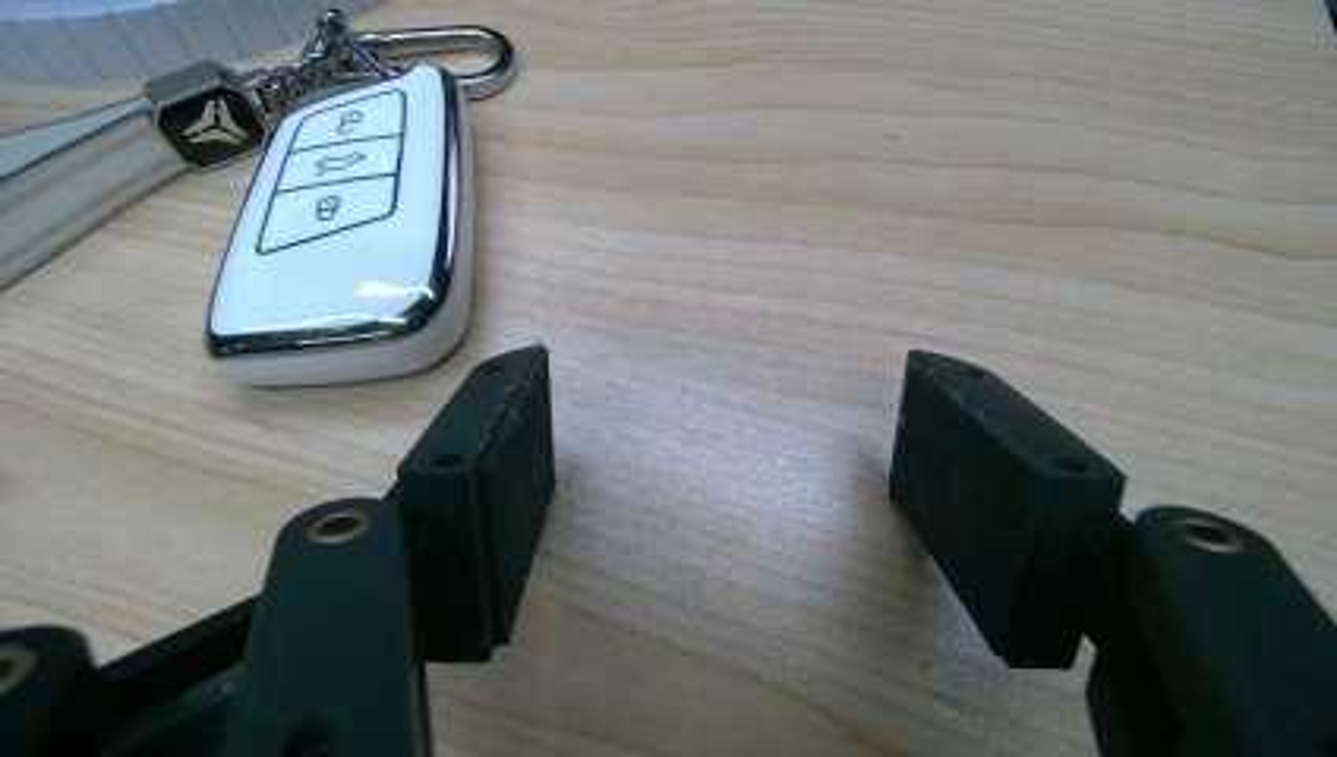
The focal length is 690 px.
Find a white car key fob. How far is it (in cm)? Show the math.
Position in the image: (345, 275)
Endpoints: (238, 225), (471, 225)
Span in the image = 471 - 238 = 233 px
Physical span ≈ 3.9 cm
Depth = focal length · physical span / span in the image = 690 · 3.9 / 233 = 11.5 cm
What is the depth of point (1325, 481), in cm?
10.9
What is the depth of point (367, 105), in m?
0.128
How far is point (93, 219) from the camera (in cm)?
13.1
